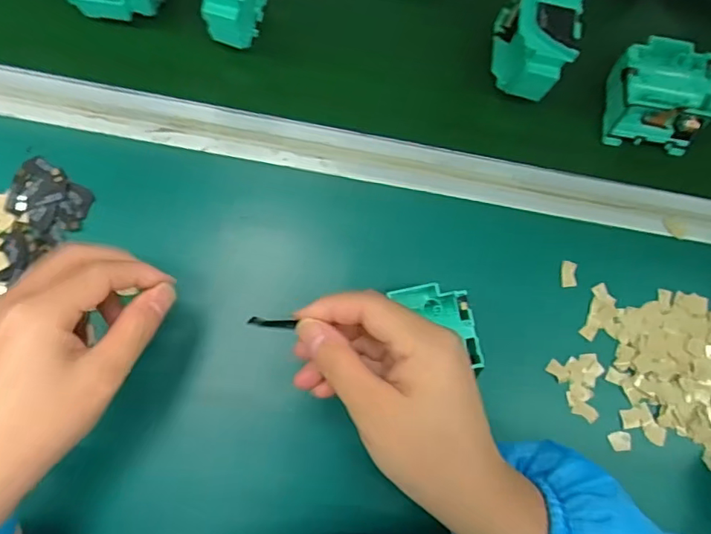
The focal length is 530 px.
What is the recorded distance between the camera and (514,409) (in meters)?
0.42

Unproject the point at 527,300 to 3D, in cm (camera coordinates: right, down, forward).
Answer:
(13.8, 2.7, 42.7)

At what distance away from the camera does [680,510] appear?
41.1cm

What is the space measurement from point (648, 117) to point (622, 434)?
0.820ft

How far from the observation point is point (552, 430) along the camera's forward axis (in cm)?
40.3

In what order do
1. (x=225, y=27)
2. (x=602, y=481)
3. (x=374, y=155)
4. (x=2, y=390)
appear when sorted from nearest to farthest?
(x=2, y=390)
(x=602, y=481)
(x=225, y=27)
(x=374, y=155)

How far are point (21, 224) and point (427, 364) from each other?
1.020ft

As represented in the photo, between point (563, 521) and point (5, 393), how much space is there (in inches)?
10.99

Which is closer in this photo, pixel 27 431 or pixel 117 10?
pixel 27 431

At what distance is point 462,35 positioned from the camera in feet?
1.52

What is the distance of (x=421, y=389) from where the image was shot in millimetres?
252

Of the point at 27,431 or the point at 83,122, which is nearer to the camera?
the point at 27,431

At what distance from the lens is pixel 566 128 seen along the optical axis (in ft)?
1.46

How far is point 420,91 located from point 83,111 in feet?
0.92

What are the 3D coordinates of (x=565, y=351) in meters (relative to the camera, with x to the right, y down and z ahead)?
(0.162, 0.065, 0.411)

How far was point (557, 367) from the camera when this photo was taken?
0.41 metres

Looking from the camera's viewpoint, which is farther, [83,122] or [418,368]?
[83,122]

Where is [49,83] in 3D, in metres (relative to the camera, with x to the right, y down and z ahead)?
(-0.236, -0.141, 0.414)

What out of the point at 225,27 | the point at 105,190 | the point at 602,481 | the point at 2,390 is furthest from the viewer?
the point at 105,190

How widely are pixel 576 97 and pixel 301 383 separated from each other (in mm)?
333

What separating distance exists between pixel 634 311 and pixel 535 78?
0.19m

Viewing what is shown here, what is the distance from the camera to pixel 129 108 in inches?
16.38

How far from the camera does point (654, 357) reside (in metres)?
0.40
